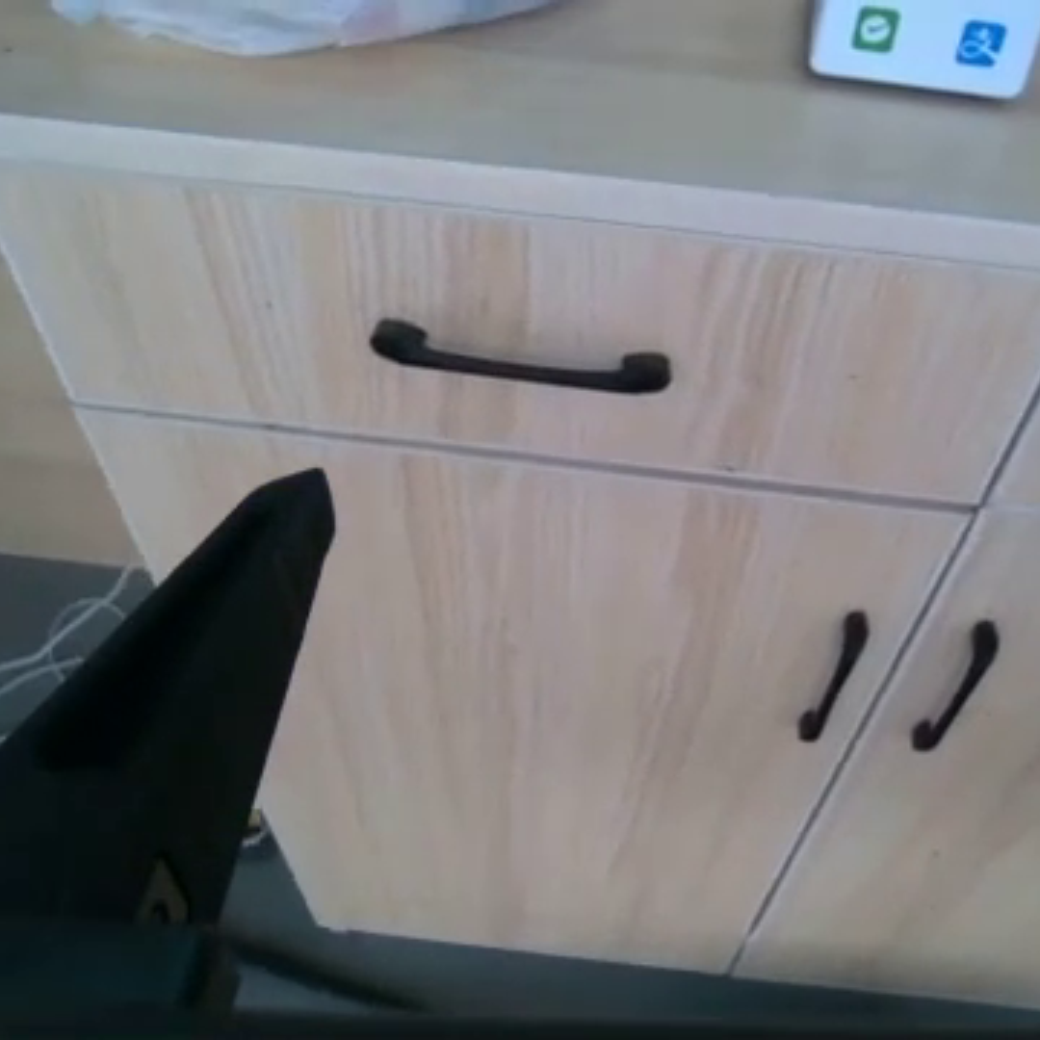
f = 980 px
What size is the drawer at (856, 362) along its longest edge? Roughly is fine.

Looks like 43 cm.

